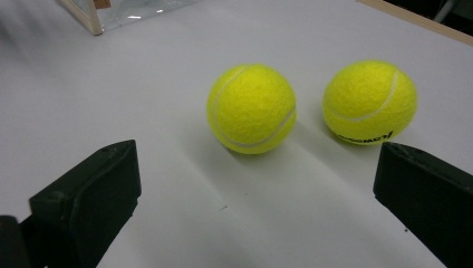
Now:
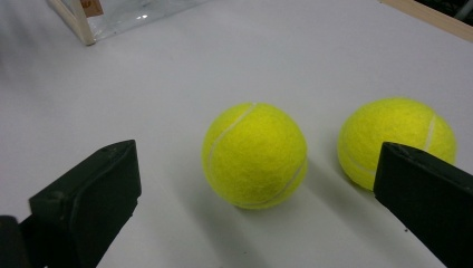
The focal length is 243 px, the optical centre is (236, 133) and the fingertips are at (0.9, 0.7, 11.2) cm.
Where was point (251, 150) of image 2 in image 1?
[250, 93]
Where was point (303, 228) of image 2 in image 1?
[295, 173]
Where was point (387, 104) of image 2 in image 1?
[360, 63]
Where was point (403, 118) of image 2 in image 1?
[373, 72]
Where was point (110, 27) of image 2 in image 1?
[116, 20]
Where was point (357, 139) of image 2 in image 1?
[337, 92]
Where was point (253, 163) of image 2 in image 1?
[252, 103]
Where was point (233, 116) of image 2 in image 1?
[234, 71]
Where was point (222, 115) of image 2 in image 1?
[224, 72]
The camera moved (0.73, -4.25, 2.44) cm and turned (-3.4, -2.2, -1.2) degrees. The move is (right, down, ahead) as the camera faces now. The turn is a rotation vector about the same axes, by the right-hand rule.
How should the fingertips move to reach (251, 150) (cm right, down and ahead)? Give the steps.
Same point in image 1: (250, 93)
Lens distortion: small
With the camera's turn undone = (250, 93) rotated by (3.4, 2.2, 1.2) degrees = (261, 78)
Parallax in y = 78 − 150 = -72 px
Pixels from centre = 78 − 133 = -55 px
Depth = (focal length × move down − pixels from centre × move ahead) / parallax = (243 × (-4.25) − (-55) × 2.44) / (-72) = (-1032.75 − (-134.2)) / (-72) = -898.55 / (-72) = 12.5 cm
Right of the camera = (x − centre x) × depth / focal length = (251 − 236) × 12.5 / 243 = 0.8 cm
Down from the camera = (y − centre y) × depth / focal length = (150 − 133) × 12.5 / 243 = 0.9 cm
From the fingertips = (right, down, depth) − fingertips = (0.8, 0.9, 12.5) − (0.9, 0.7, 11.2) = (-0.1, 0.2, 1.3) cm
Is that point where the fingertips would close? maybe
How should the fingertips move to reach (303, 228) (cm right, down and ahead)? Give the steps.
Same point in image 1: (295, 173)
Lens distortion: small
With the camera's turn undone = (295, 173) rotated by (3.4, 2.2, 1.2) degrees = (304, 160)
Parallax in y = 160 − 228 = -68 px
Pixels from centre = 160 − 133 = 27 px
Depth = (focal length × move down − pixels from centre × move ahead) / parallax = (243 × (-4.25) − 27 × 2.44) / (-68) = (-1032.75 − 65.88) / (-68) = -1098.63 / (-68) = 16.2 cm
Right of the camera = (x − centre x) × depth / focal length = (303 − 236) × 16.2 / 243 = 4.5 cm
Down from the camera = (y − centre y) × depth / focal length = (228 − 133) × 16.2 / 243 = 6.3 cm
From the fingertips = (right, down, depth) − fingertips = (4.5, 6.3, 16.2) − (0.9, 0.7, 11.2) = (3.6, 5.6, 5.0) cm
Is that point where the fingertips would close? no
